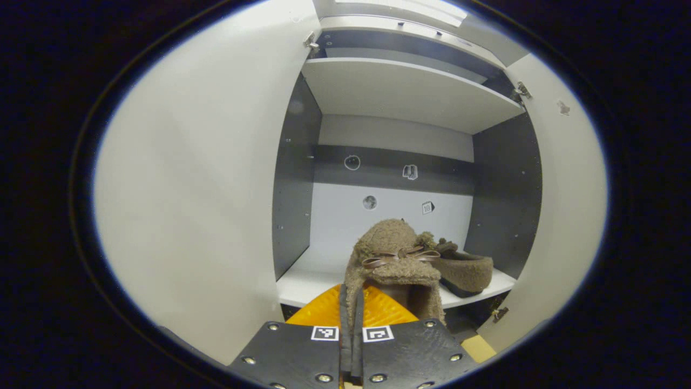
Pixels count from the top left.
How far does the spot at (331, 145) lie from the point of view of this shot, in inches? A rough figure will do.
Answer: 18 in
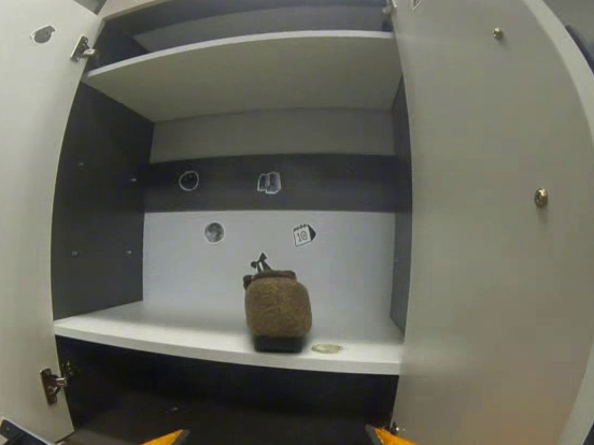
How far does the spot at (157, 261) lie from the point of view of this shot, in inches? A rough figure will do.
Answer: 26 in
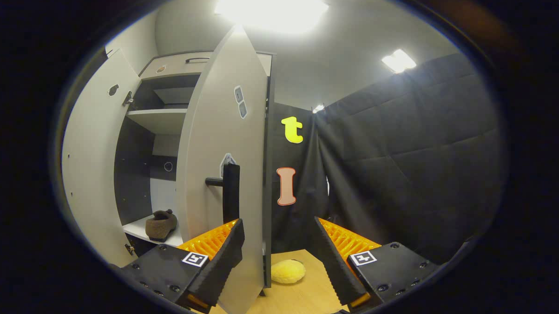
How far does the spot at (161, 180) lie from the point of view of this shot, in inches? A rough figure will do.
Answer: 20 in
